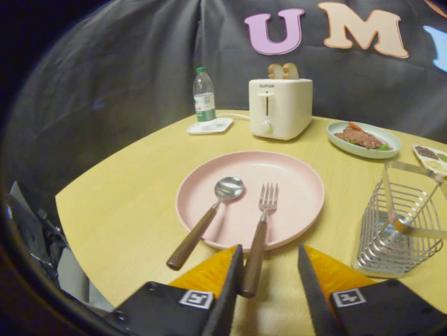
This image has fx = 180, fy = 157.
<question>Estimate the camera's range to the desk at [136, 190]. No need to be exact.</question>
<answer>About 13 inches.</answer>
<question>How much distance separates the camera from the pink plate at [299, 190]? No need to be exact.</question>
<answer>Somewhere near 10 inches.</answer>
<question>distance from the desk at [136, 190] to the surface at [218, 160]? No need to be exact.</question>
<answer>approx 7 inches</answer>
